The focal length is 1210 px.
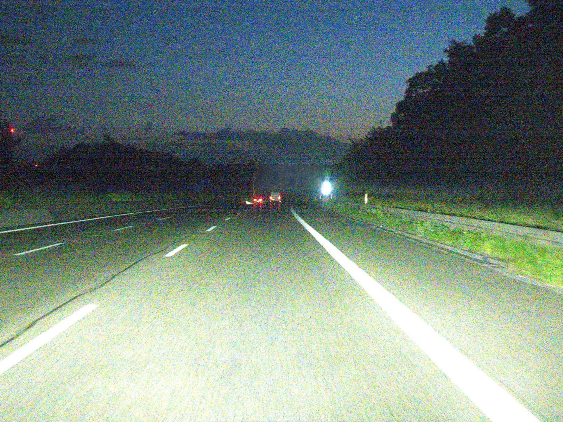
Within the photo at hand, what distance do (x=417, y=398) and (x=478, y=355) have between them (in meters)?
2.54

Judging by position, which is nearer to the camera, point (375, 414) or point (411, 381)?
point (375, 414)

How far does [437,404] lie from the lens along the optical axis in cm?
879

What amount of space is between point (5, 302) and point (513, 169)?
88.3ft

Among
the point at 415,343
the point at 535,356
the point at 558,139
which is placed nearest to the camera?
the point at 535,356

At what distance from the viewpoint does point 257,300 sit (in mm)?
16535

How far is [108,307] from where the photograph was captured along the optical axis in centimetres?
1557

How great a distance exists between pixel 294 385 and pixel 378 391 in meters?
0.68

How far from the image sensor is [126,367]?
10.5m

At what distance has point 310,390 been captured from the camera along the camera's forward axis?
943cm

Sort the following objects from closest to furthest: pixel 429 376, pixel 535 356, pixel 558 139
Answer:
1. pixel 429 376
2. pixel 535 356
3. pixel 558 139

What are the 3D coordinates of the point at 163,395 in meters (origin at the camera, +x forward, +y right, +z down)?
(9.10, -0.89, 1.39)

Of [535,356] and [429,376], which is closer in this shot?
[429,376]

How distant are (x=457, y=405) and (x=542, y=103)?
94.1 feet

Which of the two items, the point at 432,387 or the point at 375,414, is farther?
the point at 432,387

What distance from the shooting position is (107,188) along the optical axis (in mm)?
78137

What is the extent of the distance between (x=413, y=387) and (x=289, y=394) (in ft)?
3.43

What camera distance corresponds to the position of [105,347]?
38.8 ft

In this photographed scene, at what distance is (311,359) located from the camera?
36.2 ft

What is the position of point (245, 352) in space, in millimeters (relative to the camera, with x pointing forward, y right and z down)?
(11387, -345, 1325)

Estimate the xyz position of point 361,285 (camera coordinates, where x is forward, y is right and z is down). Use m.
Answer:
(19.10, 1.26, 1.18)

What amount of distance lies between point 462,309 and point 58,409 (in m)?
7.94

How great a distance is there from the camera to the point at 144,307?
1574 centimetres
